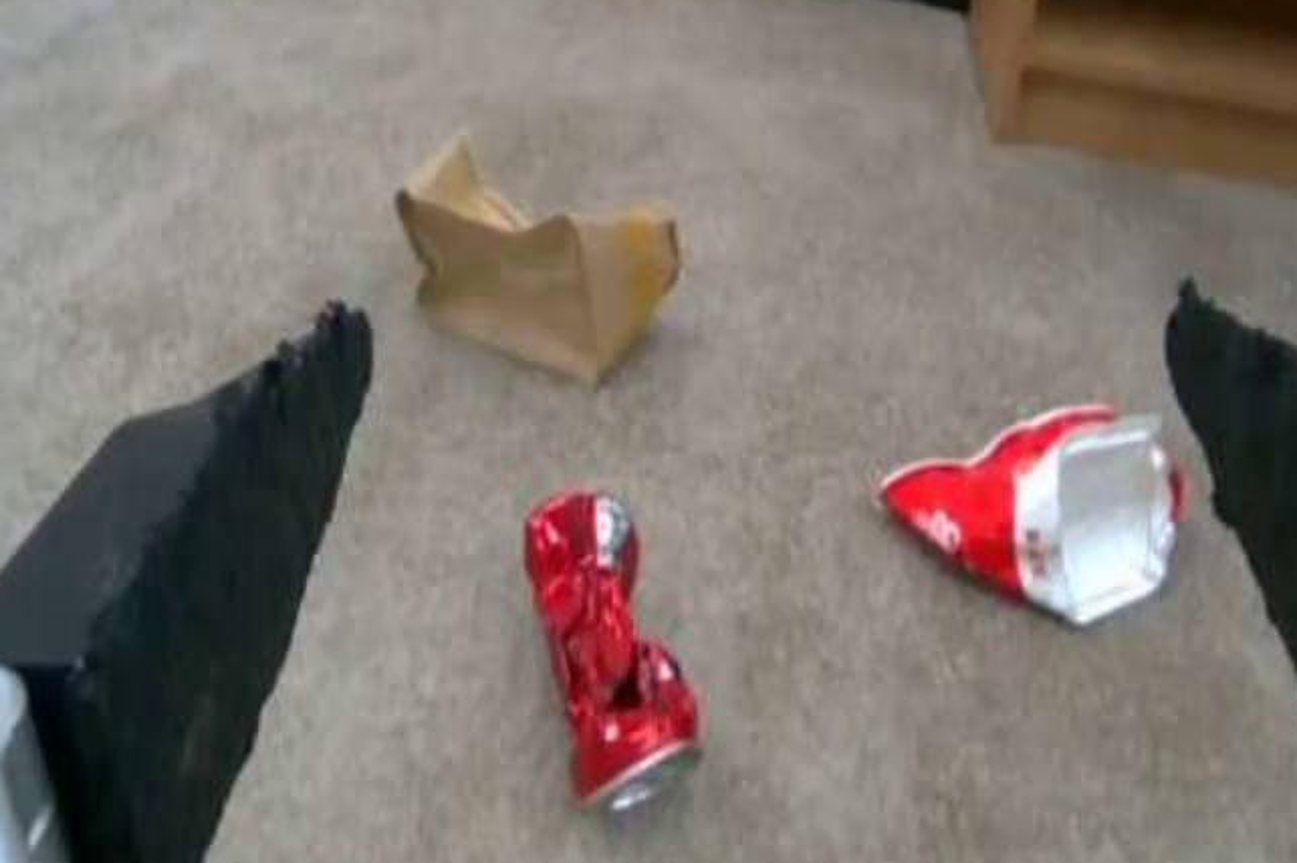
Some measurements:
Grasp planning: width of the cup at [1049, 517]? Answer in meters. 0.127 m
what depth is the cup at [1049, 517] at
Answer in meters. 0.500 m
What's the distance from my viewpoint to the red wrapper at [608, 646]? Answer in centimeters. 41.4 cm
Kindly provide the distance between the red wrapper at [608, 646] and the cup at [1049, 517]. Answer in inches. 9.3 in
